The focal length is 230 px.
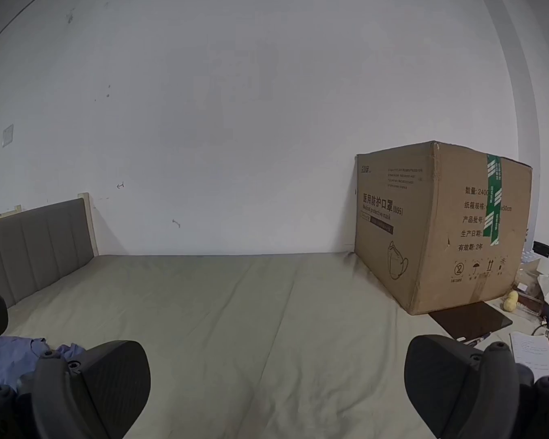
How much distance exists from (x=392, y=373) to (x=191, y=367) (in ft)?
1.38

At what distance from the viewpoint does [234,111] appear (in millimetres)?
1012

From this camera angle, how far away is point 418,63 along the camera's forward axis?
0.91 m

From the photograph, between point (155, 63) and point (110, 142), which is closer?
point (155, 63)

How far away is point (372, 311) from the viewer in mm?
602

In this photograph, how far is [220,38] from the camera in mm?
927

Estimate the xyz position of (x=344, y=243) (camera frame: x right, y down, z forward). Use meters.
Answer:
(0.357, 0.122, 1.138)

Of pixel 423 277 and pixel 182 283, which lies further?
pixel 182 283

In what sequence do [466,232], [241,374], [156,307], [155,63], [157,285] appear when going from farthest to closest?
1. [155,63]
2. [157,285]
3. [156,307]
4. [466,232]
5. [241,374]

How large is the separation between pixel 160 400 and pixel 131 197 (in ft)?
3.50

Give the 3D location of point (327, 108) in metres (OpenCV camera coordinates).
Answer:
(0.248, -0.531, 1.002)

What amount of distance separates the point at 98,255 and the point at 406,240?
5.186 ft

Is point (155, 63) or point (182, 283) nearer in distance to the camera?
point (182, 283)

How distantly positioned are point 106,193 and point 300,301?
117.7 centimetres

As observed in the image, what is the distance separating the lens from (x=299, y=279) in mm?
837

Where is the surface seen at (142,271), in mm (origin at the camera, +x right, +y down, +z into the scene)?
(-581, 224, 895)

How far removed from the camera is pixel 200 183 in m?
1.08

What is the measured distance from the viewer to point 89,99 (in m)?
0.97

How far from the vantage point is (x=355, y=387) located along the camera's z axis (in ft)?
1.12

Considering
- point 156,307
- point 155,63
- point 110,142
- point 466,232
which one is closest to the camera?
point 466,232

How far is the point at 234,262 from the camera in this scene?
101.4cm

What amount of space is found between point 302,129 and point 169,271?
87.8 cm

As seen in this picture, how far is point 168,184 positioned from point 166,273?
456 mm
